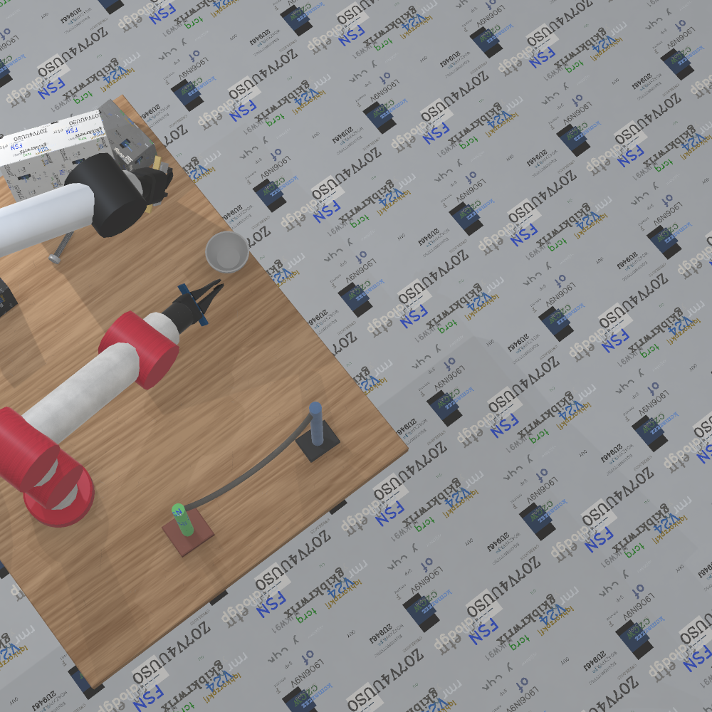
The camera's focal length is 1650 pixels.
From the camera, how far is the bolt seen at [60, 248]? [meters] 3.18 metres.
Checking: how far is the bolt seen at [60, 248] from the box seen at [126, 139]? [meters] 0.25 metres.
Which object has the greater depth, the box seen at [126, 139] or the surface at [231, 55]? The surface at [231, 55].
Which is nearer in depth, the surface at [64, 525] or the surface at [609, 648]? The surface at [64, 525].
